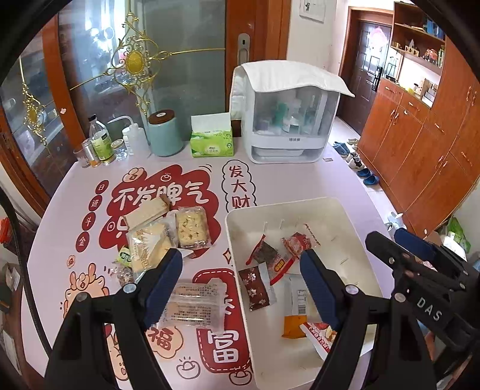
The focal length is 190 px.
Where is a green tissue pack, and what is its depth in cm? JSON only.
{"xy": [211, 141], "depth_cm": 52.5}
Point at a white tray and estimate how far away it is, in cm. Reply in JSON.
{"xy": [339, 216], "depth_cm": 35.1}
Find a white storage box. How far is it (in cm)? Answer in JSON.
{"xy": [285, 120], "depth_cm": 44.6}
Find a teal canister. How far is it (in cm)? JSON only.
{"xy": [165, 133], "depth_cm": 50.6}
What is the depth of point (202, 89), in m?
0.53
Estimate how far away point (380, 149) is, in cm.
147.4
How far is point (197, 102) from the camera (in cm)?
55.8
